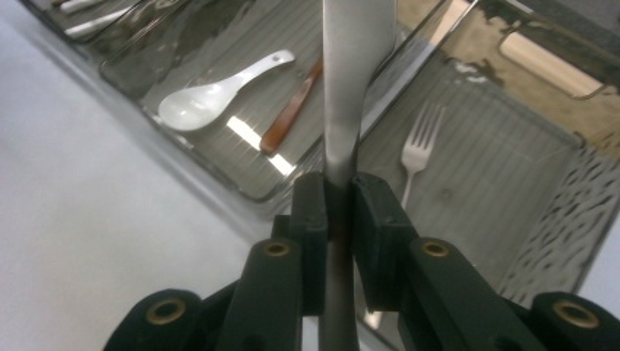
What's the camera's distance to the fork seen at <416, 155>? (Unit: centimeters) around 27.9 centimeters
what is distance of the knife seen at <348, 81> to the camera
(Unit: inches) around 3.4 inches
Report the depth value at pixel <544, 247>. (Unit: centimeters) around 23.7 centimeters
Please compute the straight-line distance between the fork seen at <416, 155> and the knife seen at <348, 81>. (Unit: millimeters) around 210 millimeters
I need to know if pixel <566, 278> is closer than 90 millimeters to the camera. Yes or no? no
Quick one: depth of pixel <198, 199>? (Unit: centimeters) around 26.9 centimeters
